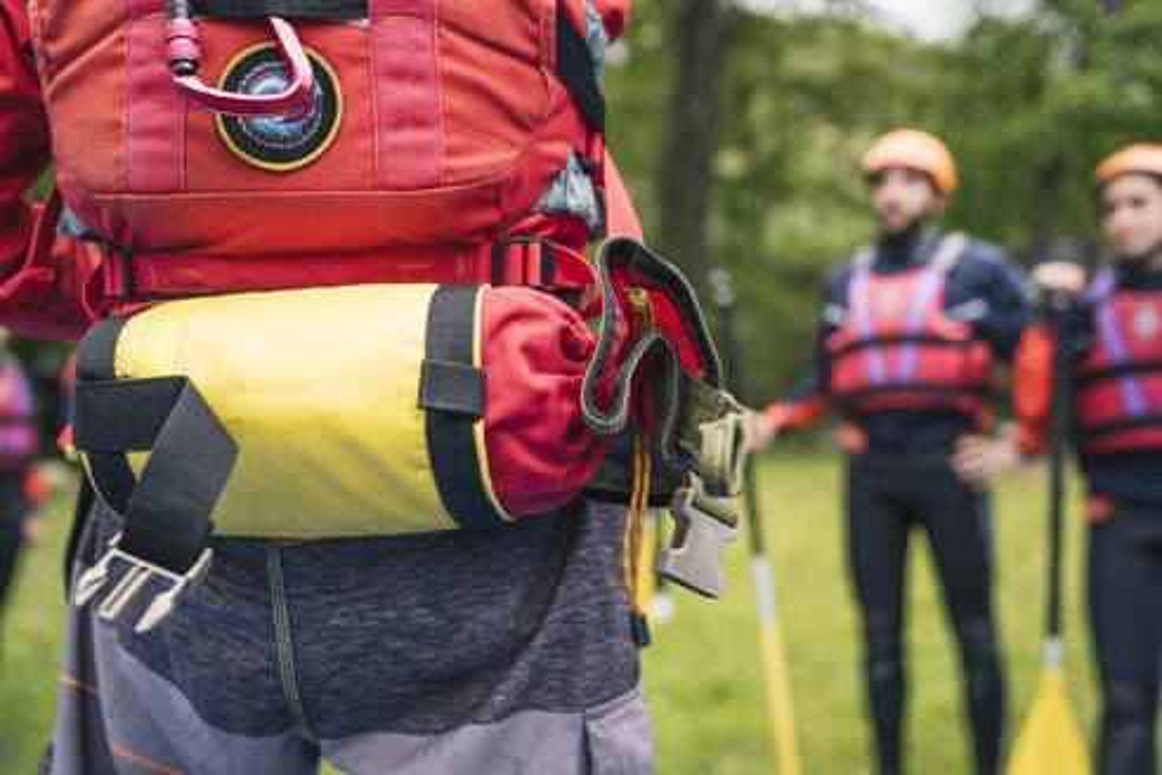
object width the circular fitting on vest at pixel (x=286, y=128) (mm) = 85
the black webbing strap at pixel (x=168, y=447) observed depth (mm) = 1003
